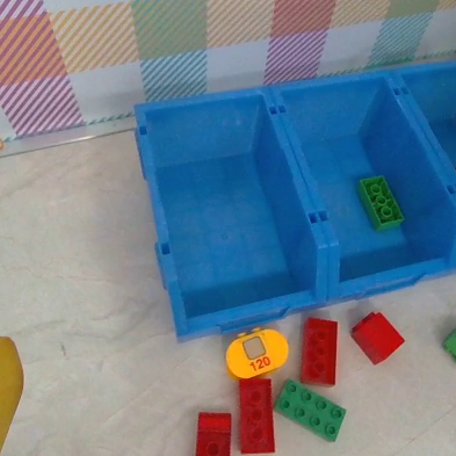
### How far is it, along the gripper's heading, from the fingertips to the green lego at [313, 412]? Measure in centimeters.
roughly 23.0 centimeters

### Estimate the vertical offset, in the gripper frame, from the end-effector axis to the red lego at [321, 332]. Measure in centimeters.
27.0 centimeters down

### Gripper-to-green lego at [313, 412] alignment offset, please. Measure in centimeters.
6.7 centimeters right and 31.5 centimeters down

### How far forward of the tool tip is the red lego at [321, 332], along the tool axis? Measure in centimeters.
roughly 29.2 centimeters

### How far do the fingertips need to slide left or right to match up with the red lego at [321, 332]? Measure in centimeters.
8.1 centimeters right

